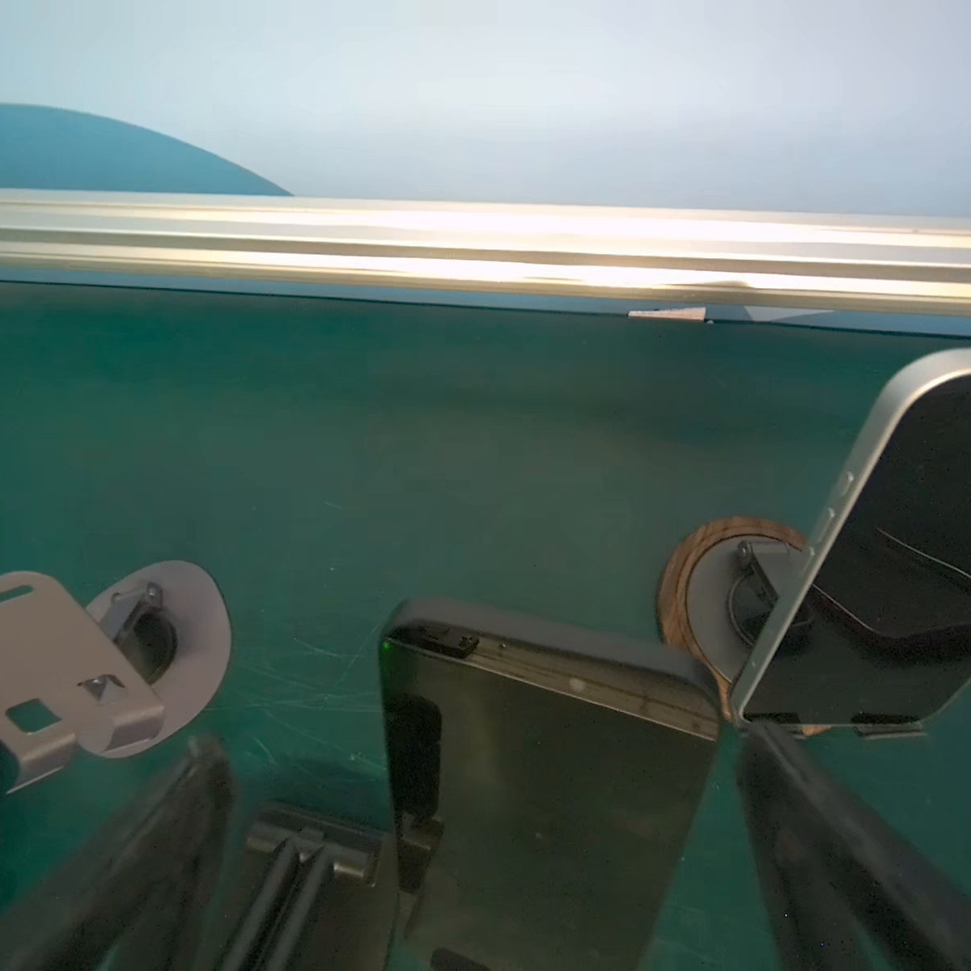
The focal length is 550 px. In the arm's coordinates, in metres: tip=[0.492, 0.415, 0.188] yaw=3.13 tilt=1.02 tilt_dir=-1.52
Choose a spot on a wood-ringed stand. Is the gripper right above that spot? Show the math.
Wood-ringed stand: at (694, 579)
Going straight down, the gripper lands at: (480, 764)
Error right in the image ≈ 0.093 m
Error up in the image ≈ 0.078 m
Image right, in the arm's axes = (cos(yaw), sin(yaw)) = (cos(3.13), sin(3.13)) = (-1.000, 0.012)
Image up, in the arm's axes = (-sin(yaw), cos(yaw)) = (-0.012, -1.000)
Move = error right · image right + error up · image up = 0.093 · (-1.000, 0.012) + 0.078 · (-0.012, -1.000) = (-0.094, -0.077) m
Goal = tip + move = (0.492, 0.415) + (-0.094, -0.077) = (0.398, 0.338) m
Length of the move = √((-0.094)² + (-0.077)²) = 0.122 m
Lined up (within 0.02 m)? 0.122 ≥ 0.02, so no
